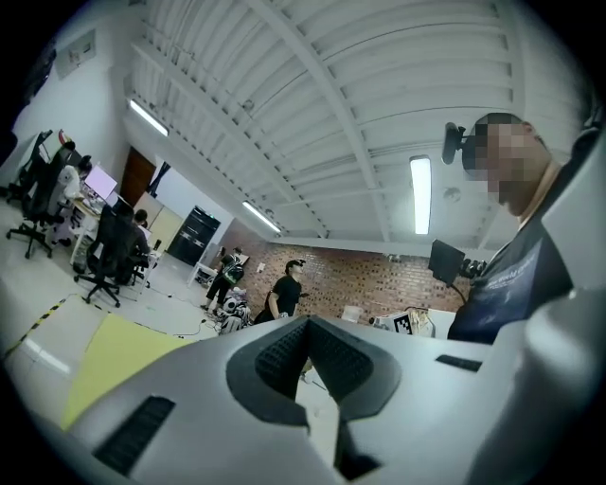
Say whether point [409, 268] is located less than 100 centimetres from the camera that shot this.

No.

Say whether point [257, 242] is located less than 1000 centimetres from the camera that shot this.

Yes.

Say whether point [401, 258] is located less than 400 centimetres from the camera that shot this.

Yes.

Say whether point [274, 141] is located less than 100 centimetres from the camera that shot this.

No.

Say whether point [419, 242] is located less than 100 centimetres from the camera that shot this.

No.

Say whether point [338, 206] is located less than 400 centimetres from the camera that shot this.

Yes.

